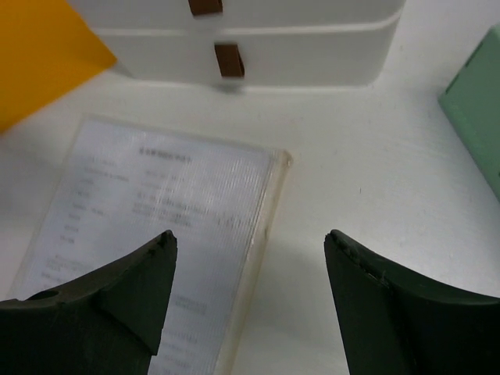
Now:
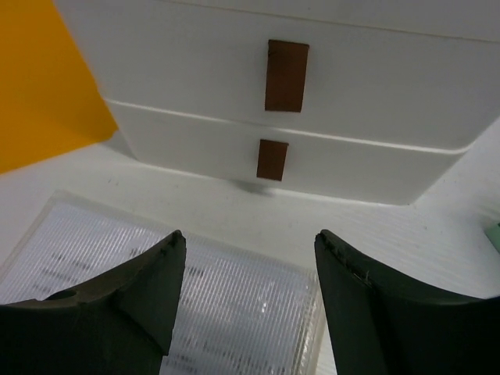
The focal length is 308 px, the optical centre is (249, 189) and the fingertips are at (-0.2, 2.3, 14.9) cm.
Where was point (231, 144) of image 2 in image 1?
[194, 52]
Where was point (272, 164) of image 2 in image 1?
[229, 63]
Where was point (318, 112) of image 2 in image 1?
[242, 10]
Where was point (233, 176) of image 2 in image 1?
[209, 81]
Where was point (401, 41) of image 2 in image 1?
out of view
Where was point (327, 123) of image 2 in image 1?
[255, 18]
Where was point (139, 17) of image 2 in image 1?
out of view
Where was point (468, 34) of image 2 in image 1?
out of view
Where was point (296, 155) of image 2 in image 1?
[248, 53]
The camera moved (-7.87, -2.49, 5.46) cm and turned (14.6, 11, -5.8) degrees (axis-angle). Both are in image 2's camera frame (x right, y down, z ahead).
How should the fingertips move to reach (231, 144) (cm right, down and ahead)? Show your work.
Same point in image 1: (194, 52)
Lens distortion: small
Without the rotation = (194, 52) rotated by (-14.6, -11, 5.8) degrees = (147, 126)
Parallax in x = 147 - 231 = -84 px
Pixels from centre = 147 - 249 = -102 px
Depth = (focal length * move right - pixels from centre * move ahead) / parallax = (308 * (-7.87) - (-102) * 5.46) / (-84) = (-2423.96 - (-556.92)) / (-84) = -1867.04 / (-84) = 22.2 cm
Right of the camera = (x - centre x) * depth / focal length = (231 - 249) * 22.2 / 308 = -1.3 cm
Down from the camera = (y - centre y) * depth / focal length = (144 - 189) * 22.2 / 308 = -3.2 cm
Offset = (right, down, depth) - fingertips = (-1.3, -3.2, 22.2) - (-0.2, 2.3, 14.9) = (-1.1, -5.5, 7.3) cm
Between the fingers? no
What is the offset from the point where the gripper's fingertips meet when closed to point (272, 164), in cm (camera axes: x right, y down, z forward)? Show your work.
Same point in image 1: (229, 63)
Lens distortion: small
Without the rotation = (229, 63) rotated by (-14.6, -11, 5.8) degrees = (180, 141)
Parallax in x = 180 - 272 = -92 px
Pixels from centre = 180 - 249 = -69 px
Depth = (focal length * move right - pixels from centre * move ahead) / parallax = (308 * (-7.87) - (-69) * 5.46) / (-92) = (-2423.96 - (-376.74)) / (-92) = -2047.22 / (-92) = 22.3 cm
Right of the camera = (x - centre x) * depth / focal length = (272 - 249) * 22.3 / 308 = 1.7 cm
Down from the camera = (y - centre y) * depth / focal length = (164 - 189) * 22.3 / 308 = -1.8 cm
Offset = (right, down, depth) - fingertips = (1.7, -1.8, 22.3) - (-0.2, 2.3, 14.9) = (1.9, -4.1, 7.4) cm
Between the fingers? no
